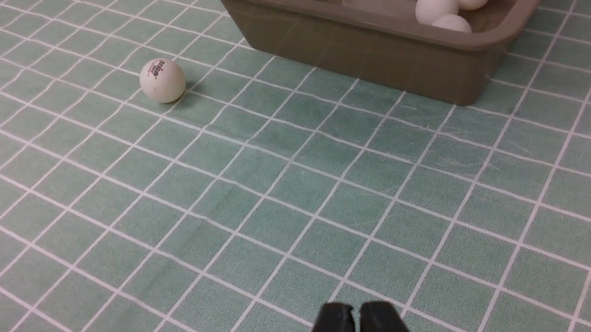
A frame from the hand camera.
Question: Work out whether the box @ (361,25) or the loose ball @ (163,81) is the more distant one.
Answer: loose ball

Question: Report the depth value at the point at (303,327). [centimeters]
Answer: 38.8

Question: Need depth of the point at (168,170) from the camera. [centimeters]
Answer: 52.1

Question: Camera distance of the point at (327,279), in centimeters?
Answer: 41.1

